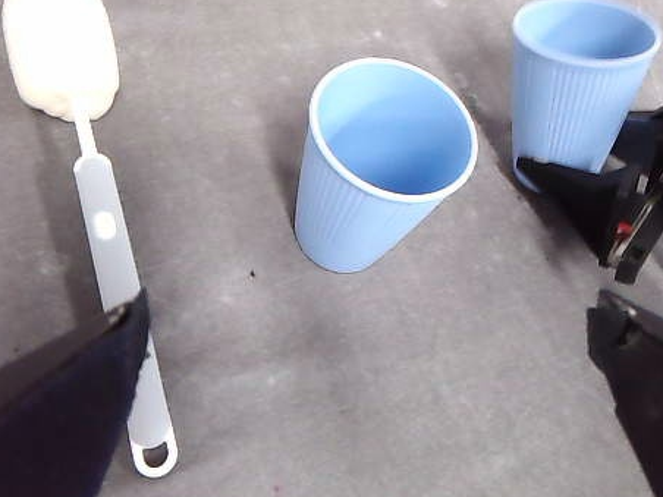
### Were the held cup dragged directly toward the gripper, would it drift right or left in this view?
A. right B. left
B

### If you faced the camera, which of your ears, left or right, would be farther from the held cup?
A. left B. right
B

